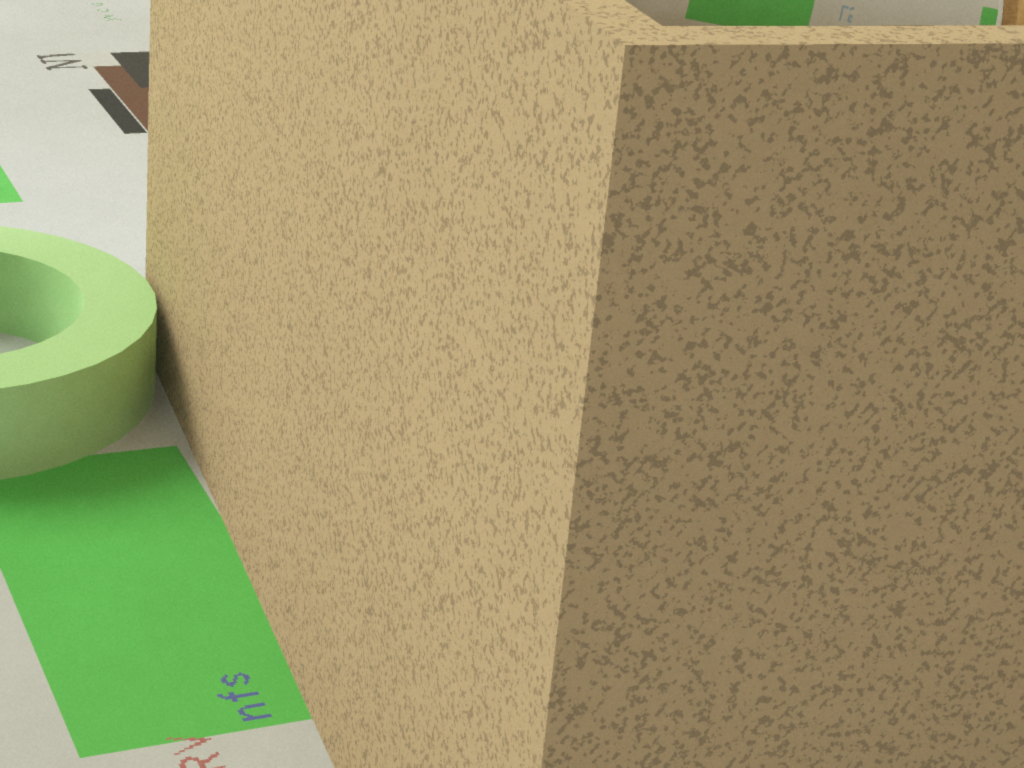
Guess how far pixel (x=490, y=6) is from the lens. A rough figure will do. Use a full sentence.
The depth of pixel (x=490, y=6) is 28 centimeters.
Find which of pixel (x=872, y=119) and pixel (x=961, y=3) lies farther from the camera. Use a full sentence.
Seen from the camera, of pixel (x=872, y=119) and pixel (x=961, y=3) the further one is pixel (x=961, y=3).
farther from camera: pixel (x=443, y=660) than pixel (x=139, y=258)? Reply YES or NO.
NO
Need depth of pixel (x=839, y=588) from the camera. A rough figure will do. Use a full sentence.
The camera is separated from pixel (x=839, y=588) by 29 centimeters.
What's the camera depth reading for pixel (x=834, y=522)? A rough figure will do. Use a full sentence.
Pixel (x=834, y=522) lies at roughly 28 centimeters from the camera.
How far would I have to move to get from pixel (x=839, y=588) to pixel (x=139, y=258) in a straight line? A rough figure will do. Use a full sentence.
The actual distance between pixel (x=839, y=588) and pixel (x=139, y=258) is close to 38 centimeters.
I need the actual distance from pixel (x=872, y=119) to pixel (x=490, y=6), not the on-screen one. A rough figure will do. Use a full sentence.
The distance of pixel (x=872, y=119) from pixel (x=490, y=6) is about 6 centimeters.
